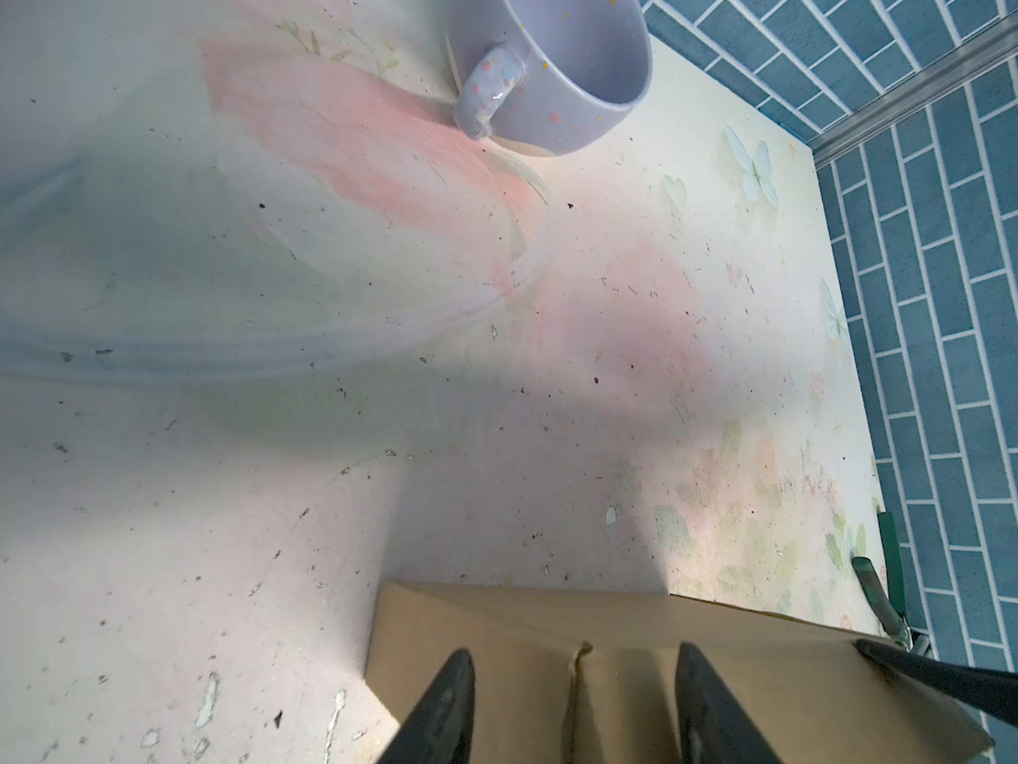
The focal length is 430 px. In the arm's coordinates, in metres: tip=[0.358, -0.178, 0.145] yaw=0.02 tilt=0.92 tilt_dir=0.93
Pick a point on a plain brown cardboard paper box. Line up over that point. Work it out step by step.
Plain brown cardboard paper box: at (571, 654)
Spot straight below the gripper: (560, 663)
Gap right in the picture ≈ 0.002 m
Gap up in the picture ≈ 0.002 m
Picture right, in the arm's axes = (cos(yaw), sin(yaw)) = (cos(0.02), sin(0.02)) = (1.000, 0.020)
Picture up, in the arm's axes = (-sin(yaw), cos(yaw)) = (-0.020, 1.000)
Move = gap right · picture right + gap up · picture up = 0.002 · (1.000, 0.020) + 0.002 · (-0.020, 1.000) = (0.002, 0.002) m
Goal = tip + move = (0.358, -0.178) + (0.002, 0.002) = (0.360, -0.176) m
Distance to move = √(0.002² + 0.002²) = 0.003 m
Lined up to begin with (within 0.02 m)? 0.003 < 0.02, so yes
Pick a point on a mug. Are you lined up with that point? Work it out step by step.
Mug: at (537, 59)
Spot straight below the gripper: (560, 663)
Gap right in the picture ≈ 0.031 m (measured parallel to the ground, though from here the point appears left of the landing spot)
Gap up in the picture ≈ 0.228 m
Picture right, in the arm's axes = (cos(yaw), sin(yaw)) = (cos(0.02), sin(0.02)) = (1.000, 0.020)
Picture up, in the arm's axes = (-sin(yaw), cos(yaw)) = (-0.020, 1.000)
Move = gap right · picture right + gap up · picture up = 0.031 · (1.000, 0.020) + 0.228 · (-0.020, 1.000) = (0.026, 0.229) m
Goal = tip + move = (0.358, -0.178) + (0.026, 0.229) = (0.384, 0.051) m
Distance to move = √(0.026² + 0.229²) = 0.230 m
Lined up (within 0.02 m)? 0.230 ≥ 0.02, so no
